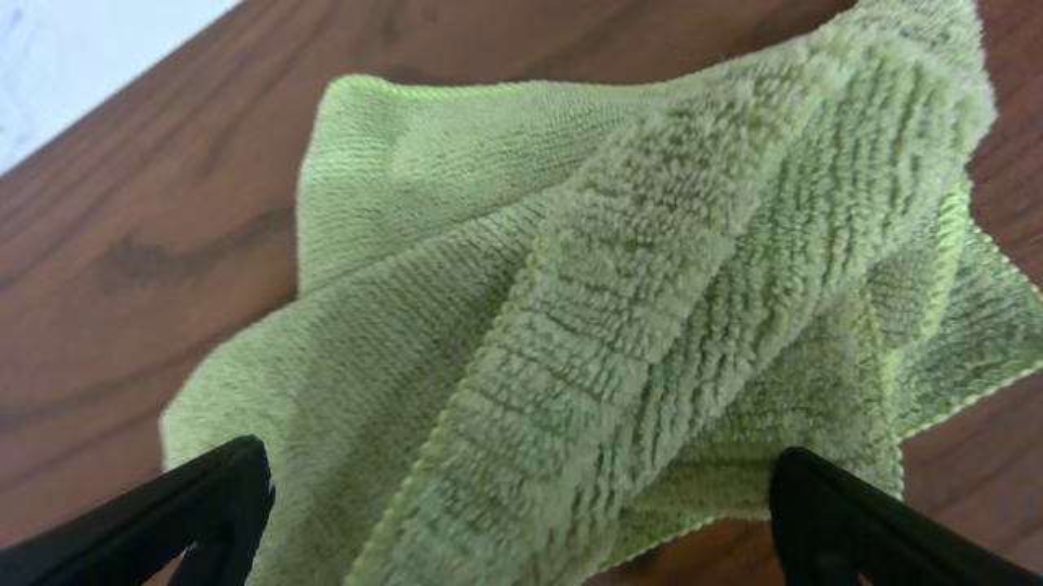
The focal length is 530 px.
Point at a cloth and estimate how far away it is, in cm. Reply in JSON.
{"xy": [654, 282], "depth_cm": 7.8}
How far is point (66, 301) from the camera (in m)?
0.171
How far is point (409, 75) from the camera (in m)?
0.164
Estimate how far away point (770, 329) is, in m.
0.081
